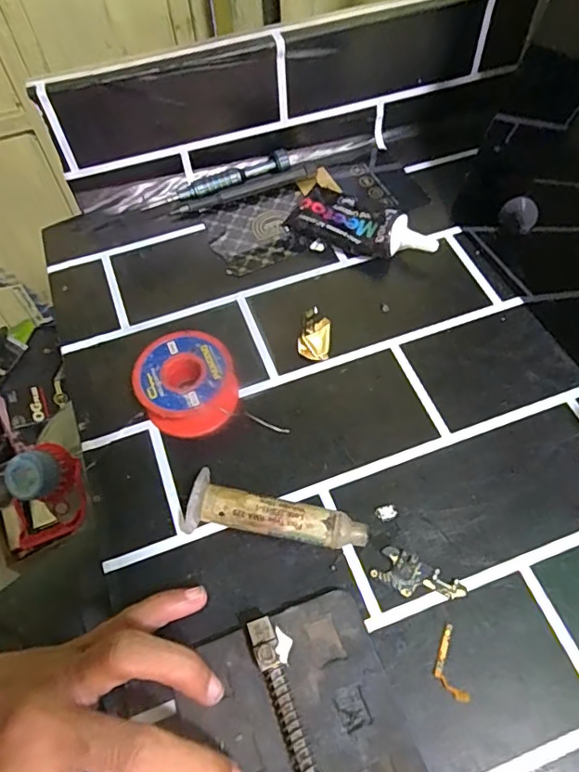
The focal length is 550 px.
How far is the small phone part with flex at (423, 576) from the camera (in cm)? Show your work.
Edge pixels: (381, 549), (461, 598)
Real size ≈ 4.5 cm
Size in pixels = √((461 - 381)² + (598 - 549)²) = 94 px
Depth = focal length × real size / size in pixels = 550 × 4.5 / 94 = 26.3 cm
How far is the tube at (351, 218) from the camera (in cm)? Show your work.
Edge pixels: (294, 207), (437, 250)
Real size ≈ 10.1 cm
Size in pixels = √((437 - 294)² + (250 - 207)²) = 149 px
Depth = focal length × real size / size in pixels = 550 × 10.1 / 149 = 37.3 cm
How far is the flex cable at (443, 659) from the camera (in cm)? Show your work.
Edge pixels: (446, 624), (466, 703)
Real size ≈ 3.6 cm
Size in pixels = √((466 - 446)² + (703 - 624)²) = 81 px
Depth = focal length × real size / size in pixels = 550 × 3.6 / 81 = 24.4 cm
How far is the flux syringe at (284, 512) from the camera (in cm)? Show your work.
Edge pixels: (186, 507), (367, 527)
Real size ≈ 9.0 cm
Size in pixels = √((367 - 186)² + (527 - 507)²) = 182 px
Depth = focal length × real size / size in pixels = 550 × 9.0 / 182 = 27.2 cm
